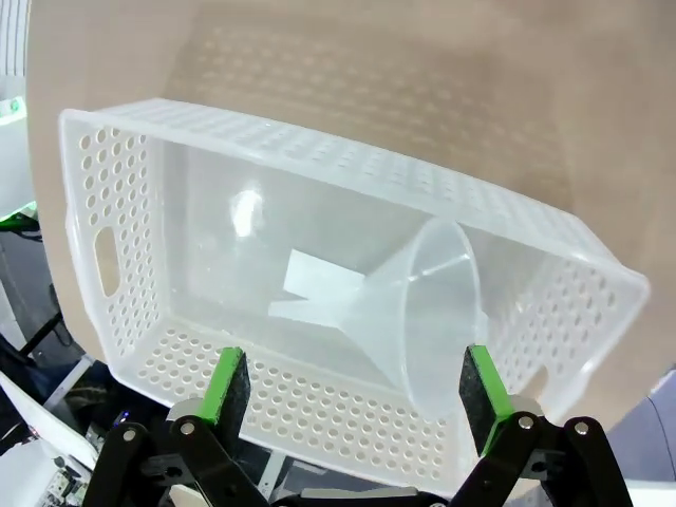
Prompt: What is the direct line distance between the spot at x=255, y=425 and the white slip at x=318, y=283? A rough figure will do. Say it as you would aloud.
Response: Eleven centimetres.

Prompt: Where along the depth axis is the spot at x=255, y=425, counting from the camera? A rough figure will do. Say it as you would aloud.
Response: Twenty-five centimetres.

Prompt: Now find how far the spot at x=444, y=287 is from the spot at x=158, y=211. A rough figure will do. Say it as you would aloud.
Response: Twenty-one centimetres.

